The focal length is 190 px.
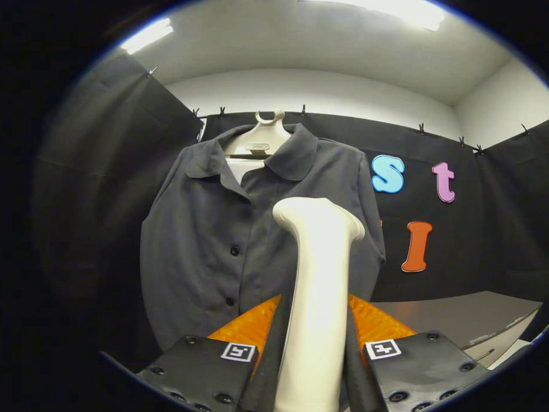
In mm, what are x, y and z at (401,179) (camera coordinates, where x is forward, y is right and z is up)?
(899, 687, 178)

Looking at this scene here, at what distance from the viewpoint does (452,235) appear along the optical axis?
2.517 ft

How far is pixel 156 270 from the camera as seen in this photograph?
30.8 centimetres

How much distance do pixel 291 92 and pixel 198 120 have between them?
0.93 metres

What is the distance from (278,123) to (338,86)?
1765mm

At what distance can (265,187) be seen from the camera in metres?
0.33

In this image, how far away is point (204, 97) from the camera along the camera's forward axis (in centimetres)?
169.8

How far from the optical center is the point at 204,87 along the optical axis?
1.75 metres

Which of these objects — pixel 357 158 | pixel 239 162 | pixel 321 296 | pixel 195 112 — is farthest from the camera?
pixel 195 112

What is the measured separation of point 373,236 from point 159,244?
387mm

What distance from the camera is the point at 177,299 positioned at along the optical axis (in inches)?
11.58

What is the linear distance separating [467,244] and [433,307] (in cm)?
84.0

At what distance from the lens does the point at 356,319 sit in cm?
8.9

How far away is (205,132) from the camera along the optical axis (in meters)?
1.35

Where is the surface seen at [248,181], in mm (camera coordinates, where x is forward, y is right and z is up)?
(340, -47, 49)

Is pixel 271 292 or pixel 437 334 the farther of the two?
pixel 271 292

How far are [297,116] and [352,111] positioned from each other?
2.320 ft

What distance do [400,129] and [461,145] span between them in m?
0.55

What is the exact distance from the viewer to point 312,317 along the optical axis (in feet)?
0.29

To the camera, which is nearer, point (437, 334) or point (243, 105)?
point (437, 334)

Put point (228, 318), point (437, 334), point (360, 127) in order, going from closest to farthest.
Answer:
point (437, 334) → point (228, 318) → point (360, 127)

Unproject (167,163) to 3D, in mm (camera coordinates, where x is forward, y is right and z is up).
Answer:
(1045, -667, 298)

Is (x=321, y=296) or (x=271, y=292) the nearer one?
(x=321, y=296)
